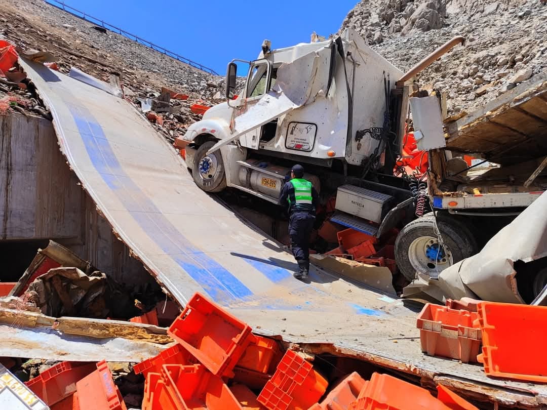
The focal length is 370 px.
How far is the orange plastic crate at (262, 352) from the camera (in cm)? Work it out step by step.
Endpoints: (244, 350), (279, 360)
True span ≈ 25.9 cm
Span in pixels = √((279 - 244)² + (360 - 350)²) = 36 px
Depth = focal length · true span / span in pixels = 370 · 25.9 / 36 = 266.2 cm
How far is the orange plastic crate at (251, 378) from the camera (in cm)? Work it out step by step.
Endpoints: (233, 370), (270, 378)
True span ≈ 27.5 cm
Span in pixels = √((270 - 233)² + (378 - 370)²) = 38 px
Depth = focal length · true span / span in pixels = 370 · 27.5 / 38 = 267.8 cm
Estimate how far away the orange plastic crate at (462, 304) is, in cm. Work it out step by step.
Endpoints: (446, 301), (477, 305)
True span ≈ 23.9 cm
Span in pixels = √((477 - 446)² + (305 - 301)²) = 31 px
Depth = focal length · true span / span in pixels = 370 · 23.9 / 31 = 285.3 cm
